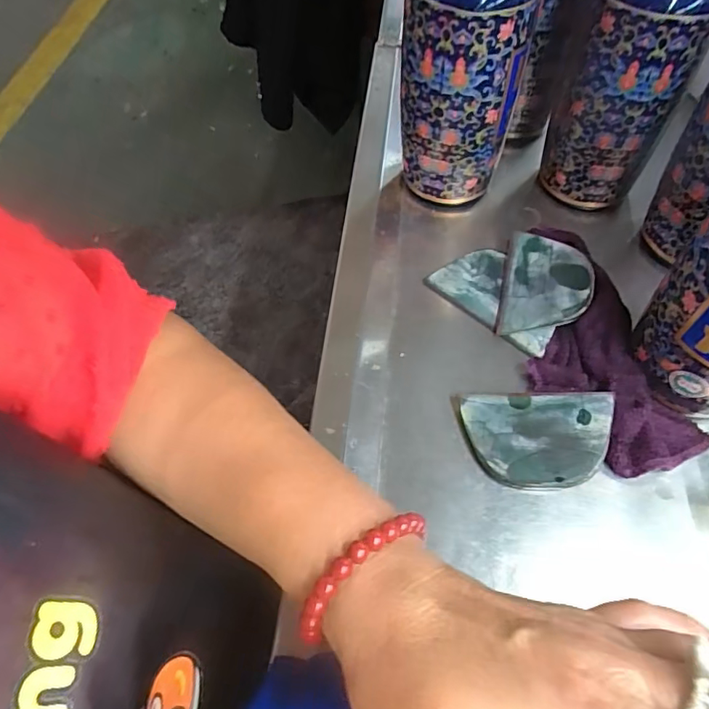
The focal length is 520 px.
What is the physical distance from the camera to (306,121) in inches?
50.85

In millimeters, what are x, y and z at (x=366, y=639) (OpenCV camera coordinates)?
(4, 90, 170)

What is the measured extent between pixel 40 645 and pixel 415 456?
19.3cm

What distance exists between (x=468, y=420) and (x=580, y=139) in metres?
0.22

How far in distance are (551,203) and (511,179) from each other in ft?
0.16

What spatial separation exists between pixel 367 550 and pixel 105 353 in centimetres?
15.3

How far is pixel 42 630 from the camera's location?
0.19m

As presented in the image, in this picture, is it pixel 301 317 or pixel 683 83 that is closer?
pixel 683 83

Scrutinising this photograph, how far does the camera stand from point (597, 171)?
1.234ft

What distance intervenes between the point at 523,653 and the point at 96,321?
0.728 ft

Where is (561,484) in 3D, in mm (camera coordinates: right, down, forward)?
(118, 73, 291)

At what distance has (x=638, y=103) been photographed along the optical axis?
12.88 inches

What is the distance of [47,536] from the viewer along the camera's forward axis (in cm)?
19.9

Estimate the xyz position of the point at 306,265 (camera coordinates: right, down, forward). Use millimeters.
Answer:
(-98, -190, 1115)

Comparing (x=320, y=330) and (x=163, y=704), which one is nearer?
(x=163, y=704)

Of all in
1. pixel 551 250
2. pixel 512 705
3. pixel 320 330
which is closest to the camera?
pixel 512 705

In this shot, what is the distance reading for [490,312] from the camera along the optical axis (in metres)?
0.36

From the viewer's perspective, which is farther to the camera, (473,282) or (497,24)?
(473,282)

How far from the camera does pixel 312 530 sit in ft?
0.66

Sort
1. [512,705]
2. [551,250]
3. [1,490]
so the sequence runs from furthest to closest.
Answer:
1. [551,250]
2. [1,490]
3. [512,705]

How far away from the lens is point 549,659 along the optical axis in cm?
15.0

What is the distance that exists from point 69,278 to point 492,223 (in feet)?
1.03

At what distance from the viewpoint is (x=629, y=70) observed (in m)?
0.31
